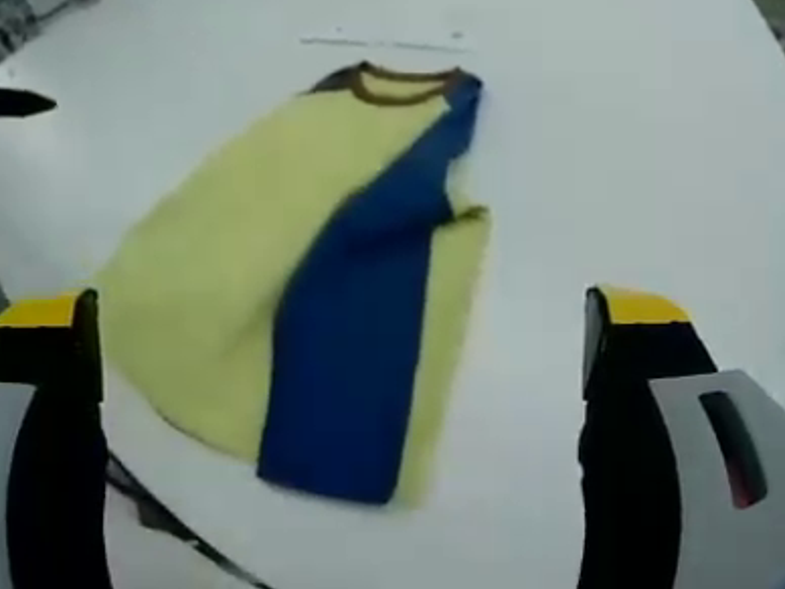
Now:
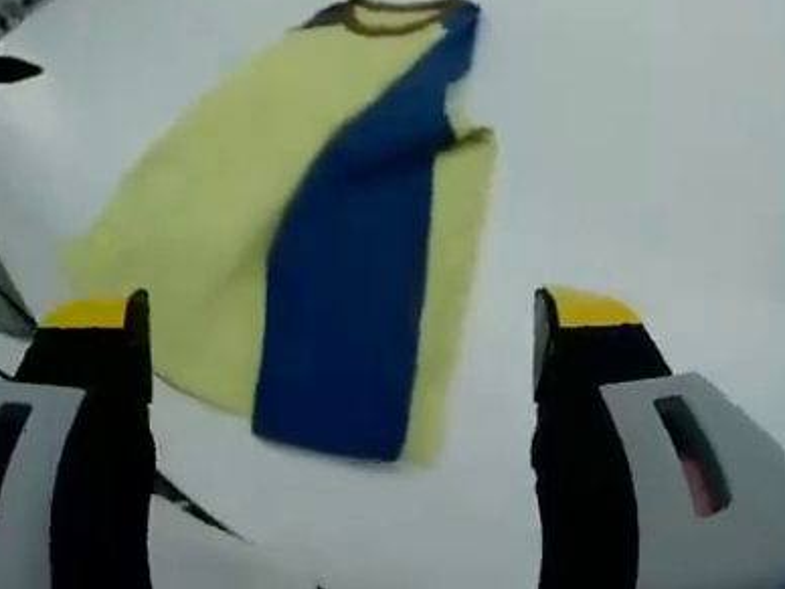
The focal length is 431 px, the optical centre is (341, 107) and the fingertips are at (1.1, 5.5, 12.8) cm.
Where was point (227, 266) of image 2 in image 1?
[237, 322]
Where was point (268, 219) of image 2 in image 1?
[275, 282]
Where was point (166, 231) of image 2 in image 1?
[177, 284]
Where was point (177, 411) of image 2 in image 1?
[185, 455]
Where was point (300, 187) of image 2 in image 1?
[308, 253]
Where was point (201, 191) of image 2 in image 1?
[211, 248]
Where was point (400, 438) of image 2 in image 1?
[393, 481]
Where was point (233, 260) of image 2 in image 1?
[243, 316]
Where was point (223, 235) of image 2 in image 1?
[234, 291]
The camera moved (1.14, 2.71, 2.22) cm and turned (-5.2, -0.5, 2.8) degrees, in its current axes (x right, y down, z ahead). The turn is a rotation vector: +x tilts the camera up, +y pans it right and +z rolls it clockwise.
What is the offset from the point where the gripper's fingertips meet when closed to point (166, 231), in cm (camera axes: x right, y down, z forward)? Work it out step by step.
In image 1: (177, 284)
Lens distortion: too large to triangulate
Estimated depth ≈ 31.9 cm
Right of the camera ≈ -14.1 cm
Down from the camera ≈ 10.1 cm
Offset = (right, down, depth) - fingertips = (-14.1, 10.1, 31.9) - (1.1, 5.5, 12.8) = (-15.2, 4.6, 19.1) cm
Between the fingers? no
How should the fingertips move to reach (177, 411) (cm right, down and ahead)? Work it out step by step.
In image 1: (185, 455)
Lens distortion: significant, but it mostly cancels in the depth
Corrected for the turn = (185, 455) rotated by (5.2, 0.5, -2.8) degrees = (214, 400)
Parallax in x = 214 - 177 = 37 px
Pixels from centre = 214 - 341 = -127 px
Depth = (focal length × move right - pixels from centre × move ahead) / parallax = (431 × 1.14 - (-127) × 2.22) / 37 = (491.34 - (-281.94)) / 37 = 773.28 / 37 = 20.9 cm
Right of the camera ≈ -10.5 cm
Down from the camera ≈ 19.4 cm
Offset = (right, down, depth) - fingertips = (-10.5, 19.4, 20.9) - (1.1, 5.5, 12.8) = (-11.6, 13.9, 8.1) cm
Between the fingers? no
